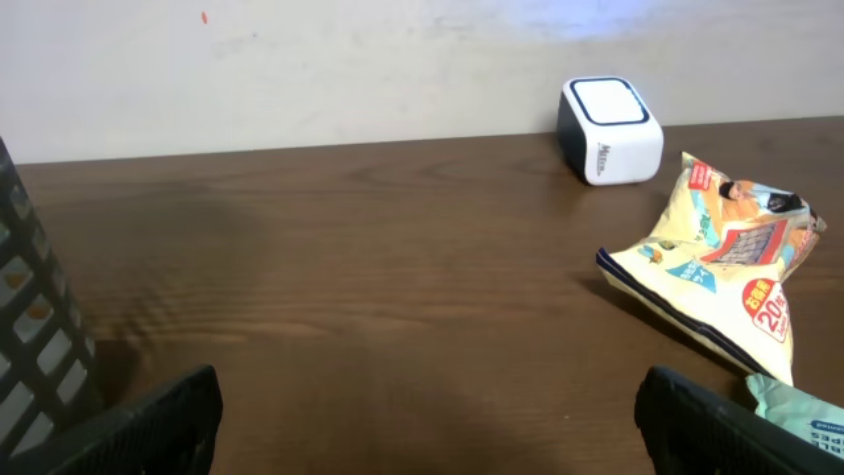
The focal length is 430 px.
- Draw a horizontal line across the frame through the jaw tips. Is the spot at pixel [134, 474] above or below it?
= below
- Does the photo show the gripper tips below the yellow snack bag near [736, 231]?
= yes
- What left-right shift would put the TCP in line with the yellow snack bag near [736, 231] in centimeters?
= right: 24.6
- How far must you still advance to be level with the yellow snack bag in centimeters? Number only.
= 23.3
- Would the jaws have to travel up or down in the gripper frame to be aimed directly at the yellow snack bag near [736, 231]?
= down
